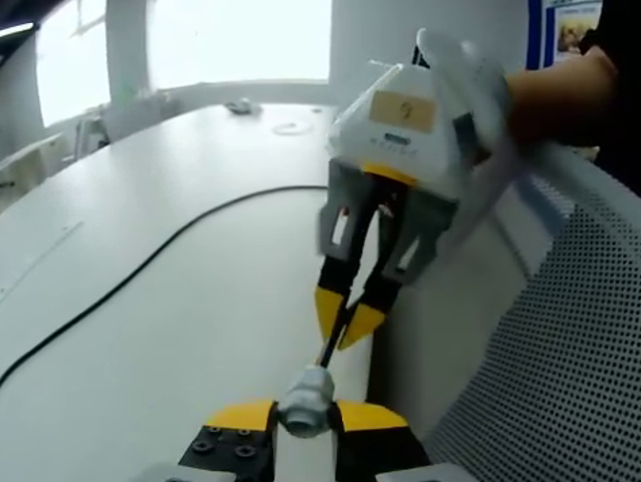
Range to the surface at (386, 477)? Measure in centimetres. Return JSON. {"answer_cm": 5.2}
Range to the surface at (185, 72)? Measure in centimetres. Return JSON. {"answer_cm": 205.3}
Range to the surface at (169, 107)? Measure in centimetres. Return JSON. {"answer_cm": 214.4}
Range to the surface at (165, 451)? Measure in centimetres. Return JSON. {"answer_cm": 15.5}
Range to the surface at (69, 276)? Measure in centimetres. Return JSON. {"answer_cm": 30.6}
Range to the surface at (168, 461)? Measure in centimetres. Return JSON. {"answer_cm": 14.8}
